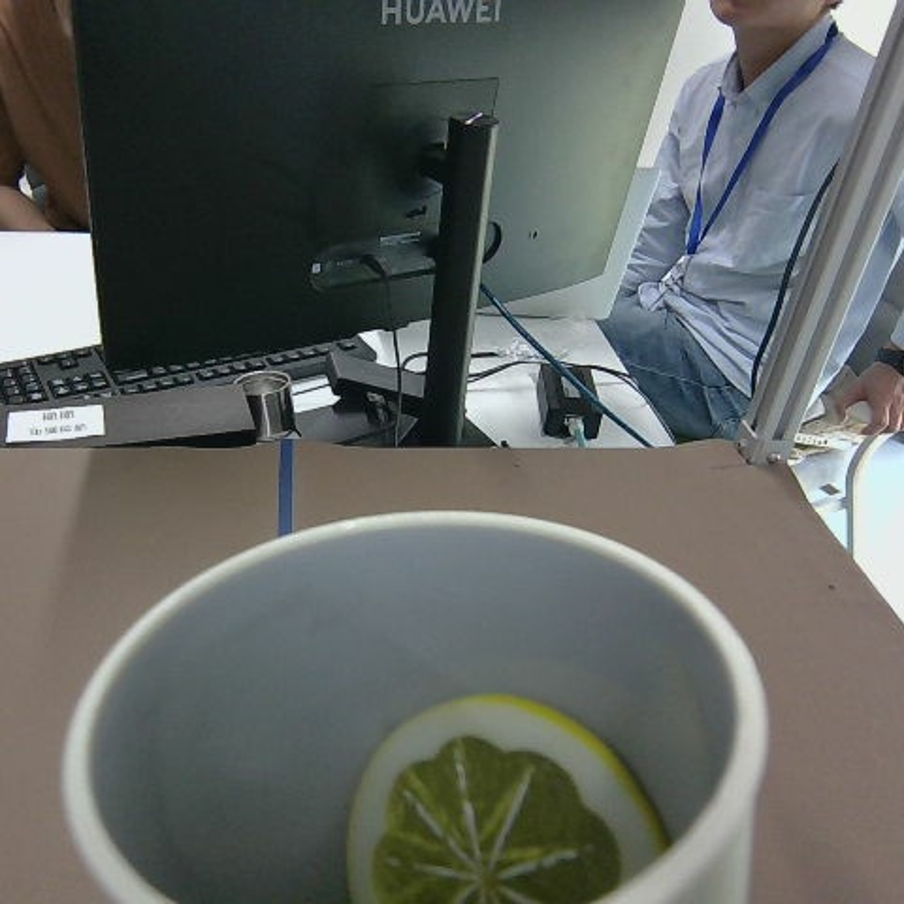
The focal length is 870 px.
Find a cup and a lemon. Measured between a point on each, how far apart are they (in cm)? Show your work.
Cup: pixel (230, 724), depth ≈ 14.4 cm
Lemon: pixel (488, 801), depth ≈ 13.7 cm
Gap in the image plane ≈ 4.3 cm
Depth gap = 14.4 − 13.7 = 0.7 cm
Distance = √(gap in the image plane² + depth gap²) = √(4.3² + 0.7²) = 4.4 cm
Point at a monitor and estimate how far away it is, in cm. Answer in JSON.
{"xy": [258, 132], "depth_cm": 64.1}
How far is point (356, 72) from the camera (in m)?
0.648
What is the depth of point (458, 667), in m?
0.150
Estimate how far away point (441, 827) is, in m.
0.138
